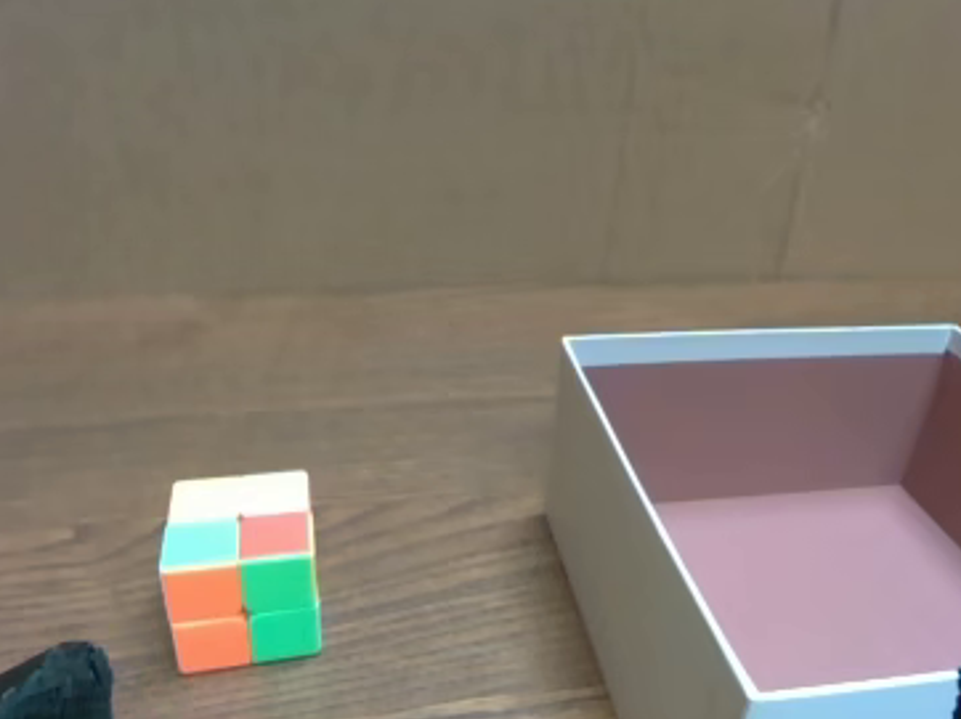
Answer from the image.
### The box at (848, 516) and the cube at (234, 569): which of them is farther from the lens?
box

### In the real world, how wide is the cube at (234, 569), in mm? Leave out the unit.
49

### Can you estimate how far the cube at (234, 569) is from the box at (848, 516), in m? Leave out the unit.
0.282

